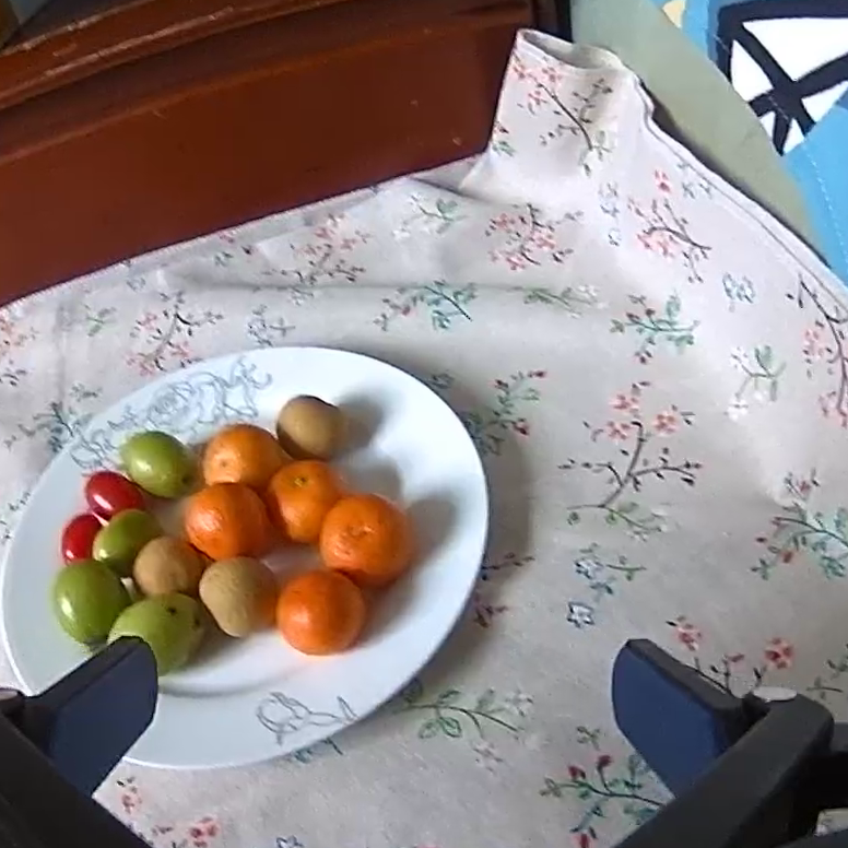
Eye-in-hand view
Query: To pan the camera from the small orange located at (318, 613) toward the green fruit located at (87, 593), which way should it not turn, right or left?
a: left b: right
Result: b
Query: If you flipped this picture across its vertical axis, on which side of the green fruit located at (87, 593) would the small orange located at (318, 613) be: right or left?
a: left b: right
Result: a
